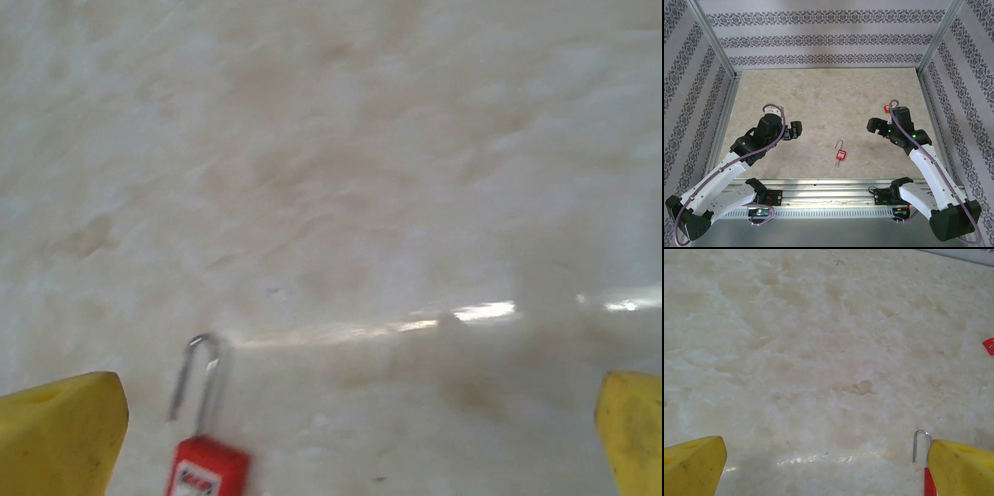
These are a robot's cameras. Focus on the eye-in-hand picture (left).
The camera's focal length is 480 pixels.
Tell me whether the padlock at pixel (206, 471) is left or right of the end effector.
left
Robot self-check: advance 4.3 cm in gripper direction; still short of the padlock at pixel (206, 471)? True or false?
true
